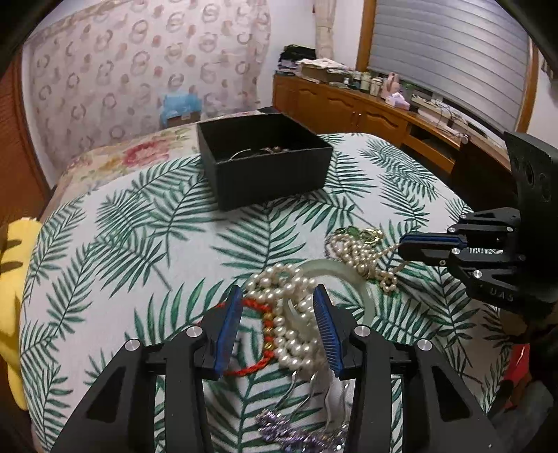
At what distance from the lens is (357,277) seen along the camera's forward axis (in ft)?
0.563

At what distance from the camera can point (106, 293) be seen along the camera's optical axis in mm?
136

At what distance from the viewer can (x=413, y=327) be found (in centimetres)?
14.2

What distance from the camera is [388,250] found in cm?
18.7

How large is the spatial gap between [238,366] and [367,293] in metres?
0.114

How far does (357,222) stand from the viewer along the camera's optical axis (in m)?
0.219

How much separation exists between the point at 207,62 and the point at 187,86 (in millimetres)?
299

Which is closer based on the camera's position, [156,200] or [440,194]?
[156,200]

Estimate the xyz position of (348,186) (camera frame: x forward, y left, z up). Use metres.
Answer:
(0.262, -0.089, 0.065)

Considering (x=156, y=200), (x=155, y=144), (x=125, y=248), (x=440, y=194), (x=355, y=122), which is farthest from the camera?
(x=355, y=122)

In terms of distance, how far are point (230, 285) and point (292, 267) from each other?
5.0cm

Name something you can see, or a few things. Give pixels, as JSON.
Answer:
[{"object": "purple hair comb", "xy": [296, 432]}, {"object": "large-pearl bracelet", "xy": [289, 324]}, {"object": "pale green jade bangle", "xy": [349, 279]}]

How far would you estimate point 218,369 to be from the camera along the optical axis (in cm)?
6.5

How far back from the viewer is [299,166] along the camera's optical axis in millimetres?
208

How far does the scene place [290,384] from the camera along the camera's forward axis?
114 millimetres

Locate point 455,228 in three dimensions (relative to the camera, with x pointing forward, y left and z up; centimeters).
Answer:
(13.8, -15.1, 0.8)

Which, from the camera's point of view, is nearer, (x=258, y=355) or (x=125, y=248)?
(x=258, y=355)

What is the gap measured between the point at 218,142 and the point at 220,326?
0.829 ft
